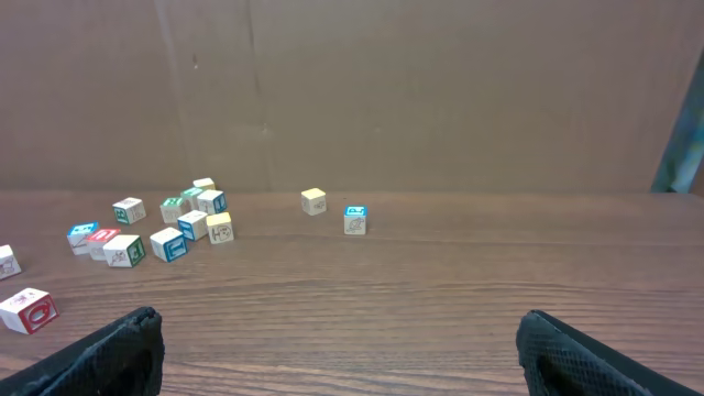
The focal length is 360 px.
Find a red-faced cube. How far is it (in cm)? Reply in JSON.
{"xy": [28, 309], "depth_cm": 34.2}
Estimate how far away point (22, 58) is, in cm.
59.8
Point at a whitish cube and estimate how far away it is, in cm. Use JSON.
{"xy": [169, 246], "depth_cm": 45.4}
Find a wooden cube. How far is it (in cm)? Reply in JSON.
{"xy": [123, 249], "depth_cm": 43.5}
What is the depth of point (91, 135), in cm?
65.2
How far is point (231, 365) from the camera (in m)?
0.304
